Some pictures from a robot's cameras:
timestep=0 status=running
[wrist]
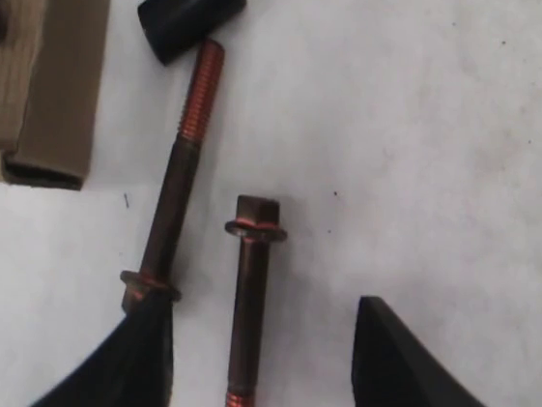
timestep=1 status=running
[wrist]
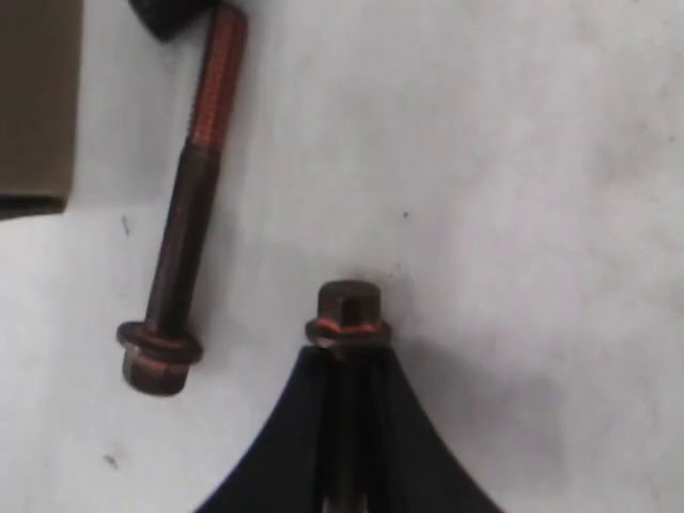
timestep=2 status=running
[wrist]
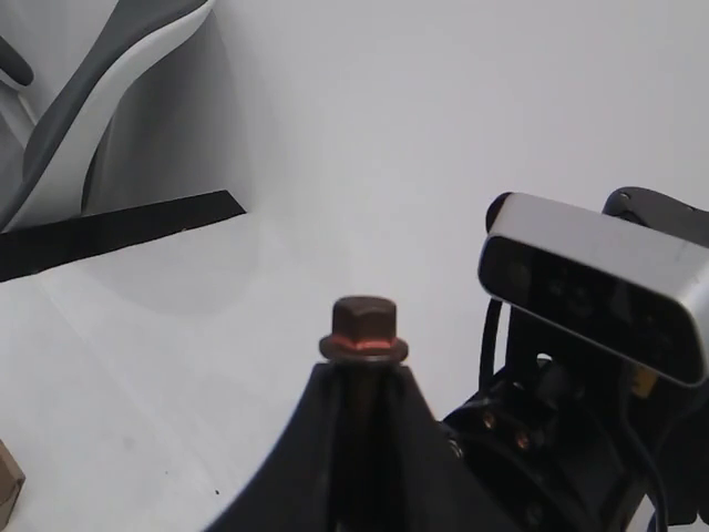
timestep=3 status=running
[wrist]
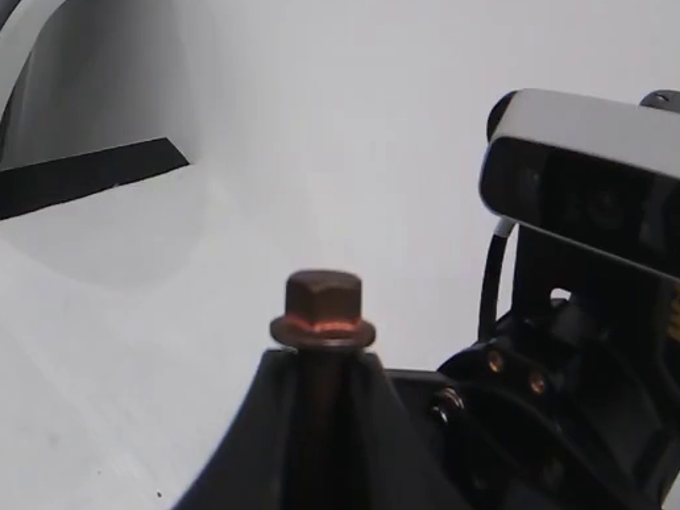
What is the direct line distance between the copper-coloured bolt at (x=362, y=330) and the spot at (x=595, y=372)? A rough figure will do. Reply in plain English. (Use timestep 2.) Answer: Estimated: 12 centimetres.
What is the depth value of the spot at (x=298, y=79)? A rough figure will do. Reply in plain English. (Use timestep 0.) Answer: Maybe 14 centimetres.
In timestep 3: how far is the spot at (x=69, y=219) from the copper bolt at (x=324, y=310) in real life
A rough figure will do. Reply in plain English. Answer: That's roughly 53 centimetres.
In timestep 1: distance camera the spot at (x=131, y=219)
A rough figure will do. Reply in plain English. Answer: 12 centimetres.
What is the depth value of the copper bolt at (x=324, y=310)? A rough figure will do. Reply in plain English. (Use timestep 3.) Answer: Approximately 10 centimetres.
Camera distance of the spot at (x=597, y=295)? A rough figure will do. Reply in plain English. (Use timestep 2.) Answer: Estimated at 16 centimetres.
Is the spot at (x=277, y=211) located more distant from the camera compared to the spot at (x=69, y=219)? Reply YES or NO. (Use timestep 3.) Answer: YES.
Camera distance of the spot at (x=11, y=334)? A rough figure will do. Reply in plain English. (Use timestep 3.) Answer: The camera is 46 centimetres from the spot at (x=11, y=334).
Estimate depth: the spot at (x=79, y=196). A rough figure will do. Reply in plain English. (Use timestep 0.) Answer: Roughly 15 centimetres.
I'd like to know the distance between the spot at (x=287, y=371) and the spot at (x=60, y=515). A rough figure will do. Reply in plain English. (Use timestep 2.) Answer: About 24 centimetres apart.
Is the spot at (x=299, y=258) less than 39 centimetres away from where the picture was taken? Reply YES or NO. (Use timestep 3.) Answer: NO.
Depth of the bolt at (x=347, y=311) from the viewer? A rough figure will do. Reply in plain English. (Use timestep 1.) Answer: The camera is 10 centimetres from the bolt at (x=347, y=311).
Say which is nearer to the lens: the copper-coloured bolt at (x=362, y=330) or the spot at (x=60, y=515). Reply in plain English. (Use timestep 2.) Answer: The copper-coloured bolt at (x=362, y=330) is closer.
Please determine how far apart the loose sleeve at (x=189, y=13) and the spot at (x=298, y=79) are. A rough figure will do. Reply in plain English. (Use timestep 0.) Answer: Approximately 4 centimetres.
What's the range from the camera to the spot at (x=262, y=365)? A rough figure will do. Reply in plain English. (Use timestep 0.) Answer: Roughly 14 centimetres.
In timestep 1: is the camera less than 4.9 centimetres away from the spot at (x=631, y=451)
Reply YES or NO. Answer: NO.
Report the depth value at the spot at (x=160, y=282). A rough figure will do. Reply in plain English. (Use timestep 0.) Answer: Roughly 14 centimetres.
